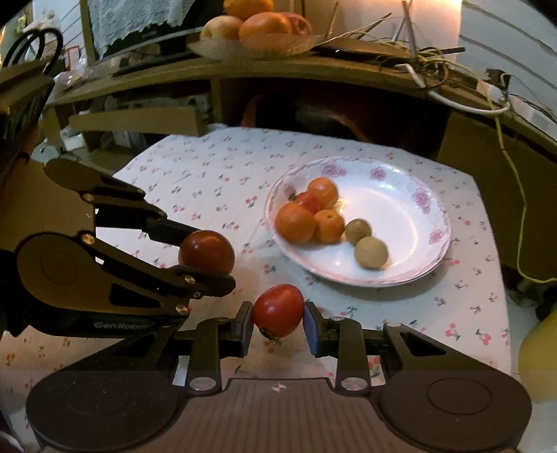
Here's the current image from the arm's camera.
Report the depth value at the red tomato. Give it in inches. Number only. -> 5
